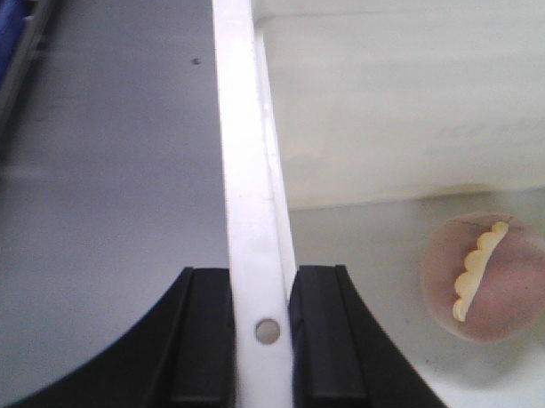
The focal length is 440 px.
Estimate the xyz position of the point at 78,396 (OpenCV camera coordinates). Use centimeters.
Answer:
(-2.8, 2.8, 6.4)

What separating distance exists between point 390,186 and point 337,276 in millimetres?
261

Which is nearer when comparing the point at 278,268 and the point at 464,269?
the point at 278,268

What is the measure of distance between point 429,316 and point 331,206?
0.112 m

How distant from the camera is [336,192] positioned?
347mm

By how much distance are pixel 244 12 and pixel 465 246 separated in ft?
0.713

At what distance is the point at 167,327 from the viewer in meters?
0.083

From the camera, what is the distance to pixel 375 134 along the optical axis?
0.276m

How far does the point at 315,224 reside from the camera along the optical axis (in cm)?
36.8

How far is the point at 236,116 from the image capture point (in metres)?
0.124

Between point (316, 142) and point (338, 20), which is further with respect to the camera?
point (316, 142)

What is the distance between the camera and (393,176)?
0.334 metres

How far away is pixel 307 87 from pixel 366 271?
0.592 feet

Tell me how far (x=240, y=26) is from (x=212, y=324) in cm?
9.8

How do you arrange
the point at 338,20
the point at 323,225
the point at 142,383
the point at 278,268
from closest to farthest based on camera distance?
the point at 142,383, the point at 278,268, the point at 338,20, the point at 323,225

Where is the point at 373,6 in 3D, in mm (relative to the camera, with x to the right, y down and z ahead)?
(42, -82, 181)

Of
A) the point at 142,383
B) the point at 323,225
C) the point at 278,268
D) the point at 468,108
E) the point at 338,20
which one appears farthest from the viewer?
the point at 323,225

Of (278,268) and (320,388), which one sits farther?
(278,268)

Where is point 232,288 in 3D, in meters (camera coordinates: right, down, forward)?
(-0.009, 0.019, 0.102)

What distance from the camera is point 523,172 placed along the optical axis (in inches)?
14.35

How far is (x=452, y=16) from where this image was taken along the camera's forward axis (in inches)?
7.51

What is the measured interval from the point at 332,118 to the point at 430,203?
0.168m

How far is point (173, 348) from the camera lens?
80 mm
